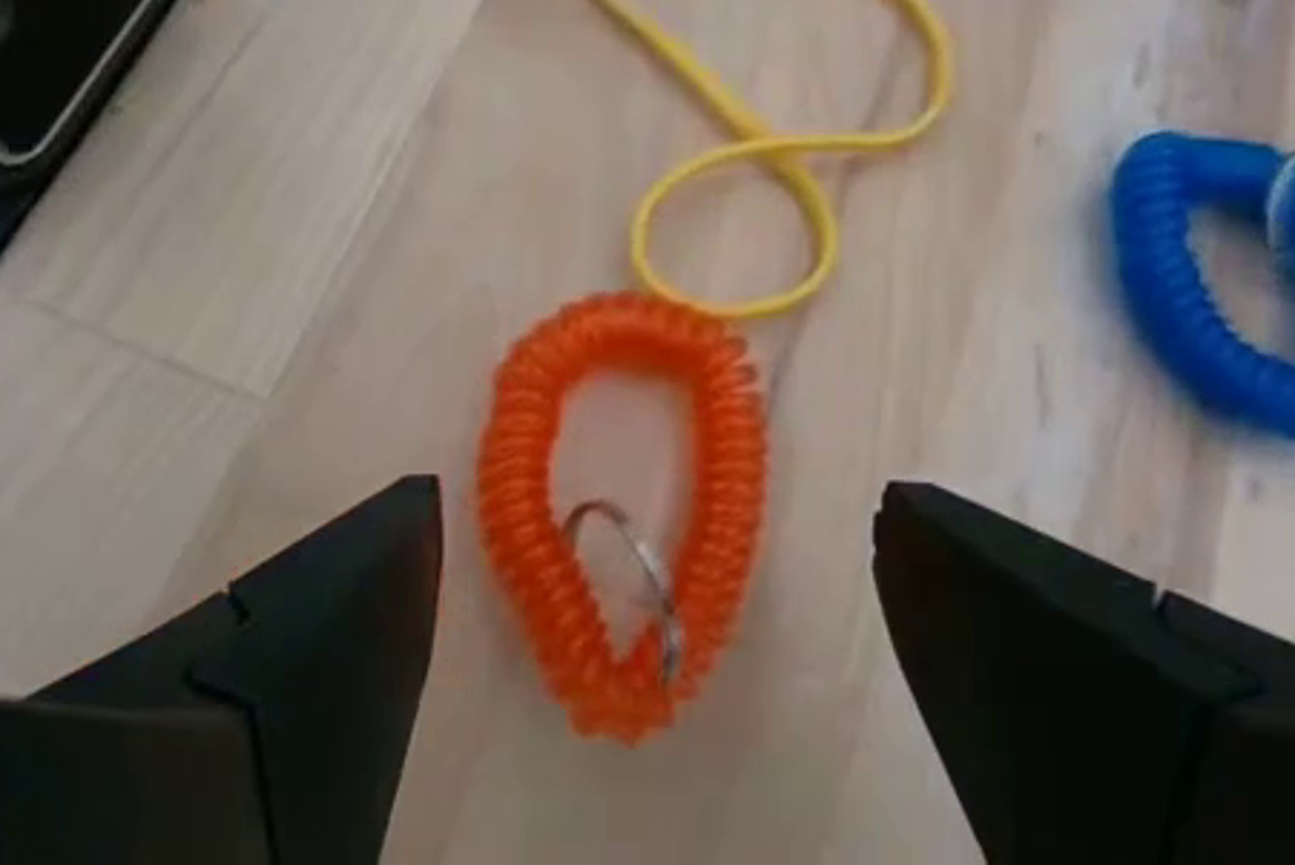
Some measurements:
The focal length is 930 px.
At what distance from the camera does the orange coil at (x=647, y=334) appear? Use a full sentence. From the viewpoint of this photo, the orange coil at (x=647, y=334) is 12.8 cm away.
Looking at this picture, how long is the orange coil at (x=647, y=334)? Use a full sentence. At full length, the orange coil at (x=647, y=334) measures close to 5.7 cm.
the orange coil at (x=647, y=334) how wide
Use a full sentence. The span of the orange coil at (x=647, y=334) from edge to edge is 3.6 cm.
